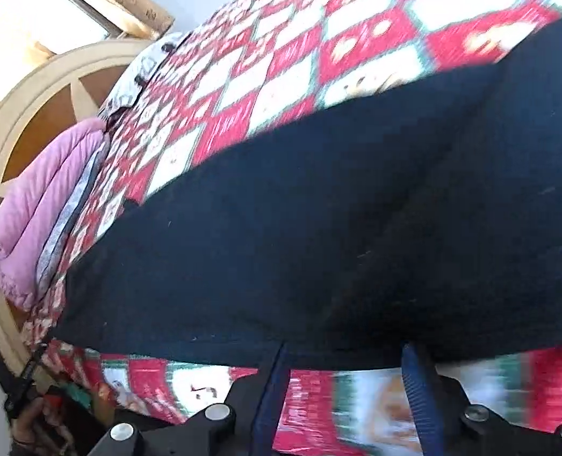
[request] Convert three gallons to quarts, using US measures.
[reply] 12 quarts
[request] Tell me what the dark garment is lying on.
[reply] The dark garment is on a patterned bed cover.
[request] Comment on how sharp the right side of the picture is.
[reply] Blurry
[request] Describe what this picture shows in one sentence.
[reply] A dark garment is spread out on a bed with a red, white and green patterned cover, with black gripper fingers at the bottom edge and pink bedding near a curved wooden headboard on the left.
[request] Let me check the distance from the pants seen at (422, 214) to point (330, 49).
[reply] Around 23.7 centimetres
